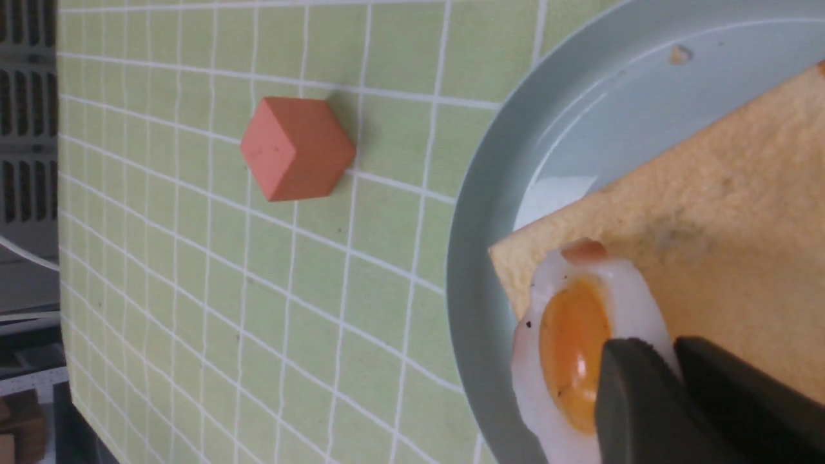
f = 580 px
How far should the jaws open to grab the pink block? around 5.9 cm
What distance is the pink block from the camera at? around 26.5 cm
